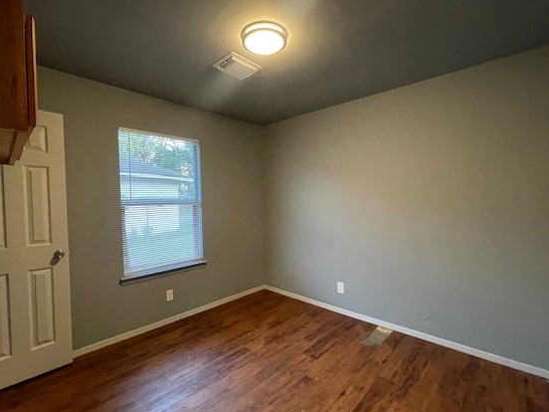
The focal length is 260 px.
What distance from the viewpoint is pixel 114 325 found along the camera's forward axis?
2.45 m

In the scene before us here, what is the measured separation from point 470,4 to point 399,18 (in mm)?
362

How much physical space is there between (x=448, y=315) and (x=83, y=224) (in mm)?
3416

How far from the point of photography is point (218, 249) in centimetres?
335

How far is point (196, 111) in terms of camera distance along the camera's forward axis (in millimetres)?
3092

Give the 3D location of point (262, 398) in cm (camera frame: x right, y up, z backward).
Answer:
(-8, -133, -177)

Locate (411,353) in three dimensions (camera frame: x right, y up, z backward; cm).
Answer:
(121, -130, -230)

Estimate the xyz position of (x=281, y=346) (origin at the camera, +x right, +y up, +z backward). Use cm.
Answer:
(6, -131, -240)

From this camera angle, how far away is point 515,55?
204 centimetres

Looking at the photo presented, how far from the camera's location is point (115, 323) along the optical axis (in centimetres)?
246

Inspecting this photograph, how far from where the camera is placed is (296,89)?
2641 millimetres

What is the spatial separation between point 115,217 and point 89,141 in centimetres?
73

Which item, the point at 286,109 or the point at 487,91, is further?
the point at 286,109

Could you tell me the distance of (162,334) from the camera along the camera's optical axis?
2.61 metres

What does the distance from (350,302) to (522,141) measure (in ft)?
7.12

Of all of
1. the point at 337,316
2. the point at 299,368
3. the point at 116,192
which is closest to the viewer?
the point at 299,368

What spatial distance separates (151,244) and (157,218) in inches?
11.4

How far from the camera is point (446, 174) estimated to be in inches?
93.2

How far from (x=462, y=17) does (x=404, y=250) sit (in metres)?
1.90

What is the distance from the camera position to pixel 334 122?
3.12 meters

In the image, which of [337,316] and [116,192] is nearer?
[116,192]

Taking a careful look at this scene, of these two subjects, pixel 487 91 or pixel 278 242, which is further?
pixel 278 242

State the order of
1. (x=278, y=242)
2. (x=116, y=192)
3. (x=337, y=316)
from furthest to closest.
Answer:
1. (x=278, y=242)
2. (x=337, y=316)
3. (x=116, y=192)
